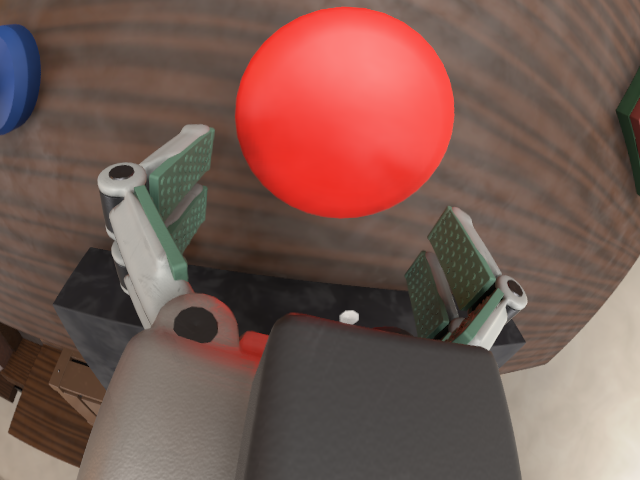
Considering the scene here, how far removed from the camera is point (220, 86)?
7.47 inches

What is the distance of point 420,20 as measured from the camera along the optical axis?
17.0 centimetres

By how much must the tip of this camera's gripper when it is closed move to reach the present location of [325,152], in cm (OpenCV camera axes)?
(0.1, -2.4, -1.3)

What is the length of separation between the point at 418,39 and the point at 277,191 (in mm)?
97

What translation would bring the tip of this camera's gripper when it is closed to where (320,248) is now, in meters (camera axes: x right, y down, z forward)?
(-0.001, 0.022, 0.154)

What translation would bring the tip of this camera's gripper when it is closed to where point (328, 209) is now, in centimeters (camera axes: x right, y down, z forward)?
(0.3, -0.1, 0.8)

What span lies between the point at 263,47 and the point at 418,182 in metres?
0.097

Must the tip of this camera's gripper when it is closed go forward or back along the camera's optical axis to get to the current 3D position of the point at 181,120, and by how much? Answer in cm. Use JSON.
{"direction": "forward", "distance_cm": 6.5}

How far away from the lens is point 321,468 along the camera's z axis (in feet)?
0.060

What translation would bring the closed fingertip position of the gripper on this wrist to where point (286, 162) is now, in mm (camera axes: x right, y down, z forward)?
(-16, -20, -12)

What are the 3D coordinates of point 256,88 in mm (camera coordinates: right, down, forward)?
(-26, -62, 106)

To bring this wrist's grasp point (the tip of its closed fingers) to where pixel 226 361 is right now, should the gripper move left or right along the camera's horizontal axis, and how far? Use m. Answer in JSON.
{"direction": "left", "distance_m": 0.017}

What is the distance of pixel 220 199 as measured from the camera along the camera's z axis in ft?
0.808

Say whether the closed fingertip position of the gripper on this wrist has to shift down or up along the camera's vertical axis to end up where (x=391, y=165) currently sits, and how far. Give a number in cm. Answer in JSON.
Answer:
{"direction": "up", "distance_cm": 2.1}

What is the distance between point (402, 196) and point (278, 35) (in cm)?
9.7

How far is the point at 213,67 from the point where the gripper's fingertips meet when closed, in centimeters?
14.7

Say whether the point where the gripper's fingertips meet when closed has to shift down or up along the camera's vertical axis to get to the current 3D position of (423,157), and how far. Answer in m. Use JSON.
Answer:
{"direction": "up", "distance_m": 0.025}

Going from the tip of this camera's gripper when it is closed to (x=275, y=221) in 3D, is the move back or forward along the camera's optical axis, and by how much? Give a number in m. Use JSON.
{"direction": "forward", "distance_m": 0.130}

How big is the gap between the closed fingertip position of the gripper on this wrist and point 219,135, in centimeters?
13.2

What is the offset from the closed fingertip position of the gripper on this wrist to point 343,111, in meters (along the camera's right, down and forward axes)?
(0.008, -0.039, -0.023)
